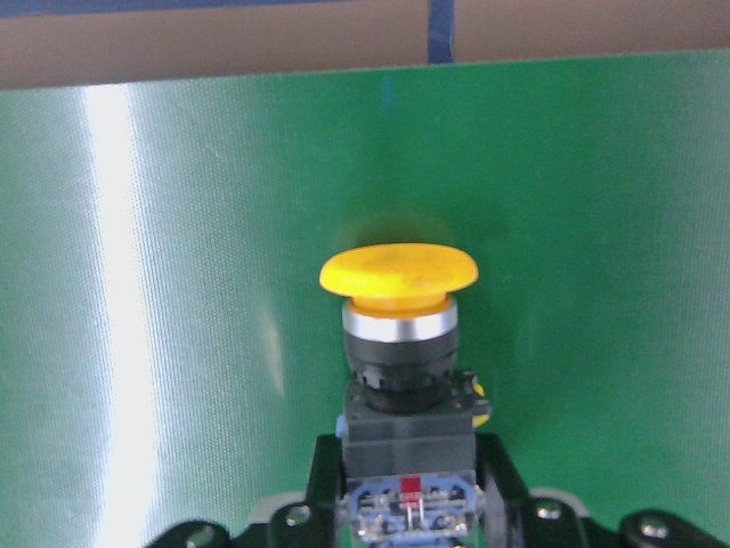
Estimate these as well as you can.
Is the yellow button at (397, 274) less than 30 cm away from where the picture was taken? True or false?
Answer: true
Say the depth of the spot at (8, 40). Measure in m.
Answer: approximately 0.206 m
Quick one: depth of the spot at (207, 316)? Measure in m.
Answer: approximately 0.157 m
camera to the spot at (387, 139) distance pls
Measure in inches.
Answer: approximately 5.8 in
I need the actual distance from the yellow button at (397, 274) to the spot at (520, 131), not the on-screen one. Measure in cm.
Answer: approximately 5.4 cm
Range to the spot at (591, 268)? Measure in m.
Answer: approximately 0.152 m
